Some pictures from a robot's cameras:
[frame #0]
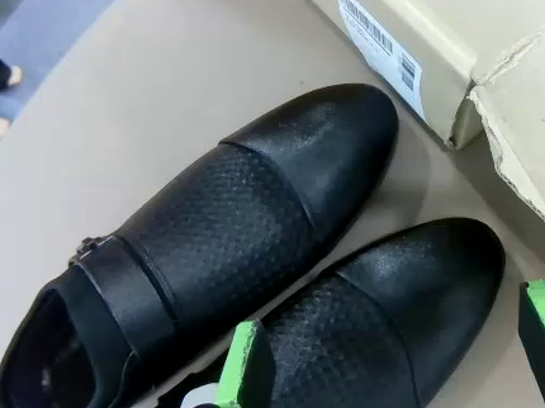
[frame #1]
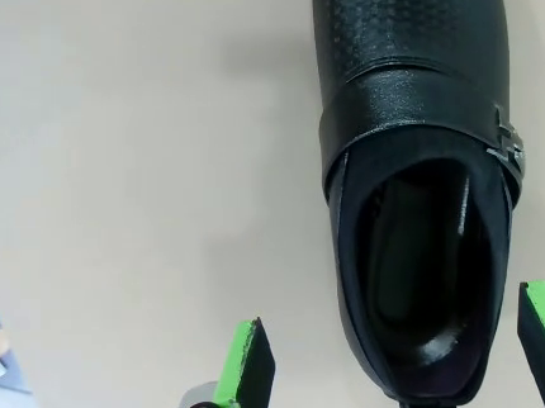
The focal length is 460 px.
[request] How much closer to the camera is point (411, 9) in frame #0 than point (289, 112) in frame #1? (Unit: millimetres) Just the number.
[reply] 110
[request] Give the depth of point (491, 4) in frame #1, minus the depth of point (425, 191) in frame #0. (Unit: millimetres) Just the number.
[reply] -70
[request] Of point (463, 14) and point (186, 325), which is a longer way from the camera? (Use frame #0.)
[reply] point (463, 14)
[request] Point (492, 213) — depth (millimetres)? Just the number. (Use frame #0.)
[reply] 224
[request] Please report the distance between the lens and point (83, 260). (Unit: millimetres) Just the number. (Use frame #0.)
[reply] 199
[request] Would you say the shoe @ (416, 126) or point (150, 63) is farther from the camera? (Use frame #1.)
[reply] point (150, 63)
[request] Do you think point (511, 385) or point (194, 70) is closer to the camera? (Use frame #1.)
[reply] point (194, 70)
